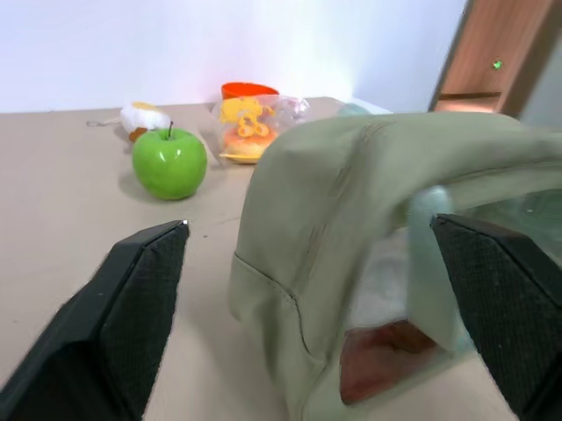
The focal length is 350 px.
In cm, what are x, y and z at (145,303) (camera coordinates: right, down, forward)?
(-2.9, 2.0, 7.3)

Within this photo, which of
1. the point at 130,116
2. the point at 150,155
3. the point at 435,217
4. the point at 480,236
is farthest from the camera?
the point at 130,116

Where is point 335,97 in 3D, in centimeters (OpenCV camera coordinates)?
(14.5, -29.9, 91.4)

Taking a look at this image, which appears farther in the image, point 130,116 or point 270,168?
point 130,116

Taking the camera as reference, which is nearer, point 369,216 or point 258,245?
point 369,216

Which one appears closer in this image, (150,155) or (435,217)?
(435,217)

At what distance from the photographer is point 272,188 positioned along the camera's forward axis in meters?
0.16

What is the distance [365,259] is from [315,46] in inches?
31.07

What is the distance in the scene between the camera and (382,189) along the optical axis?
0.12 meters

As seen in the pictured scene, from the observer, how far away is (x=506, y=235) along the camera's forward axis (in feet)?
0.25

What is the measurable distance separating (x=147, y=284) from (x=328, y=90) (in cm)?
88.9

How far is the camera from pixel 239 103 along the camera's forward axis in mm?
481

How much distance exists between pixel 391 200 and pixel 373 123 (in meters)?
0.04

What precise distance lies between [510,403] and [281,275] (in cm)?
10.6

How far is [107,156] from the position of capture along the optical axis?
43.2 cm

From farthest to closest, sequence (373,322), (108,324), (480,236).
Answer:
(373,322)
(480,236)
(108,324)

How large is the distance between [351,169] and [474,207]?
4.6 centimetres

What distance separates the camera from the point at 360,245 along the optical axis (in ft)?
0.39

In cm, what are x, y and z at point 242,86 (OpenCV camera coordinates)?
(-7.3, -23.6, 65.5)

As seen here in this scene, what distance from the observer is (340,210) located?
13.3 centimetres

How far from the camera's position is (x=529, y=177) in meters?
0.13

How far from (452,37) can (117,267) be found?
51.14 inches

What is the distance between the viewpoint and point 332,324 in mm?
132
